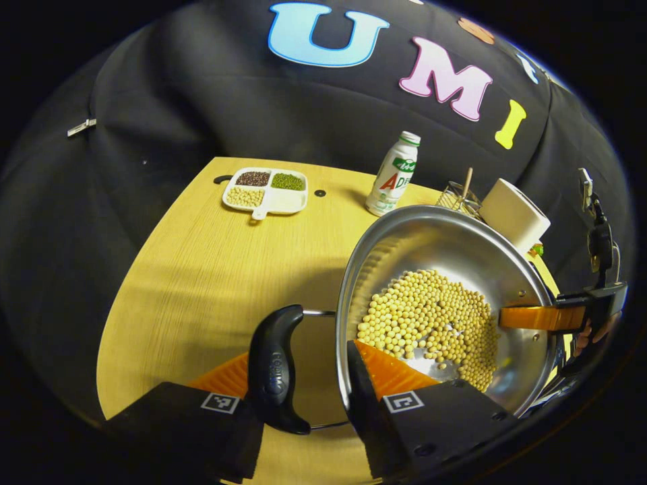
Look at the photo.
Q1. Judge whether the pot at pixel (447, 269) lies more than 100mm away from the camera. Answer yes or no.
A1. Yes.

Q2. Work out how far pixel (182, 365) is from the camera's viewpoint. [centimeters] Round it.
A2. Around 16cm.

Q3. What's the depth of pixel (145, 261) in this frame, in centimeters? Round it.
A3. Around 23cm.

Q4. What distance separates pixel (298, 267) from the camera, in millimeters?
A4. Around 299mm.

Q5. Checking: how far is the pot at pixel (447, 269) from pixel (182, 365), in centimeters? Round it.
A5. Around 34cm.

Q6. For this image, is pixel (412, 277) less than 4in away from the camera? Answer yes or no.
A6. No.

